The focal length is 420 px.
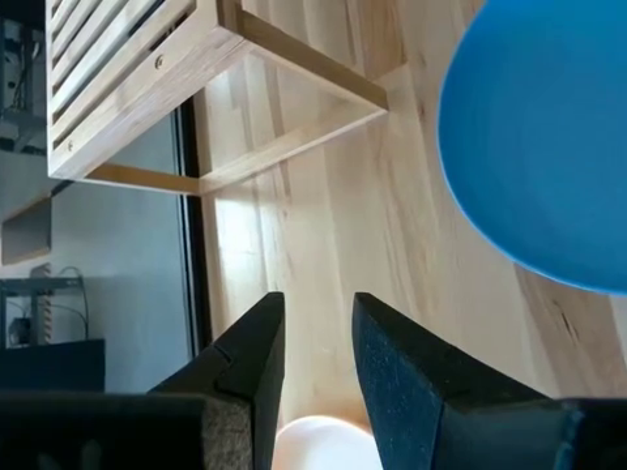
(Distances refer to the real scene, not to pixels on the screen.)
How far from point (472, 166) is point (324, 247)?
5.66 inches

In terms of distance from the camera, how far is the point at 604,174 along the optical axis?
0.239 m

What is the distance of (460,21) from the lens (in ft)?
0.996

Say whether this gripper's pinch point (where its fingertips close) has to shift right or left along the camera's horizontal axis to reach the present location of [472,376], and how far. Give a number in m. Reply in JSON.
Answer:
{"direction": "right", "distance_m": 0.022}

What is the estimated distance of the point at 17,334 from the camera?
106.46 inches

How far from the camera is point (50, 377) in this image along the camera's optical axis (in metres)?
2.277

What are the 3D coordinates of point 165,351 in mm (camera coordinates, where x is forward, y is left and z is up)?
(2080, 750, -591)

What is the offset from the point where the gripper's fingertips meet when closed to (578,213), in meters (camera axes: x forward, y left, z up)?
(0.134, -0.144, 0.032)

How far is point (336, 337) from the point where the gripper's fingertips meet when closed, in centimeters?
25.7

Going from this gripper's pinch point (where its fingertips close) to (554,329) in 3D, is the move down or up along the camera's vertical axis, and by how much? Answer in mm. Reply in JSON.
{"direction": "down", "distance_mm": 36}

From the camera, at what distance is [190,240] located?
1.561 feet

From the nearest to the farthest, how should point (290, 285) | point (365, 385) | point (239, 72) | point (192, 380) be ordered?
point (192, 380) < point (365, 385) < point (290, 285) < point (239, 72)

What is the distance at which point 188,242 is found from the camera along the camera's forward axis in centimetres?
47.6

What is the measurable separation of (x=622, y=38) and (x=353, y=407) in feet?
0.979

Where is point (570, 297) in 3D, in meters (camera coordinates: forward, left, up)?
(0.252, -0.147, -0.036)

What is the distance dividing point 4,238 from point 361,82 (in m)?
5.074

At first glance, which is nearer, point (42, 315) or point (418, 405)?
point (418, 405)

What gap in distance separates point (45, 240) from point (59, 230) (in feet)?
1.006

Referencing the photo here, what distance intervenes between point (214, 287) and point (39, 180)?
3861 millimetres

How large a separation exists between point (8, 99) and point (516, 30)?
12.683 ft

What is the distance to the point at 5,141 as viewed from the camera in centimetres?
334.8

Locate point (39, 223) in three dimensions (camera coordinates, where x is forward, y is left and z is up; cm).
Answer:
(347.4, 236.1, 9.6)

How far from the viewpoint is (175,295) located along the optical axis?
2.045 metres

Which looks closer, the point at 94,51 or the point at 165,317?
the point at 94,51

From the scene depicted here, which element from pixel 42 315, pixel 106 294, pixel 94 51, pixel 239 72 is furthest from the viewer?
pixel 42 315

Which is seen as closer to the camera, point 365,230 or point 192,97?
point 365,230

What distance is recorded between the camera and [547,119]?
25.9cm
